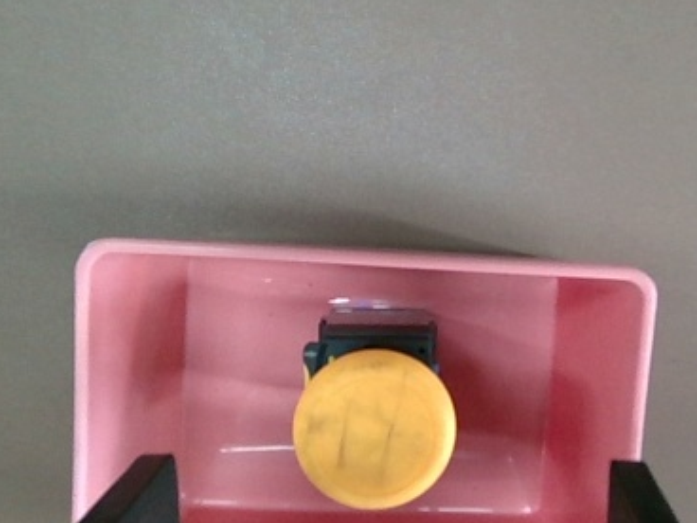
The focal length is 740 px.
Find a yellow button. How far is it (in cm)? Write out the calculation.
Location: (374, 427)
Edge pixels: (294, 429), (455, 429)
Apparent size = 455 − 294 = 161 px
Physical size ≈ 3.8 cm
Depth = focal length × physical size ÷ apparent size = 740 × 3.8 ÷ 161 = 17.5 cm
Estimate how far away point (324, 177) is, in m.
0.248
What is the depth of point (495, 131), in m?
0.252
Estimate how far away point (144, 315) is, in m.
0.209
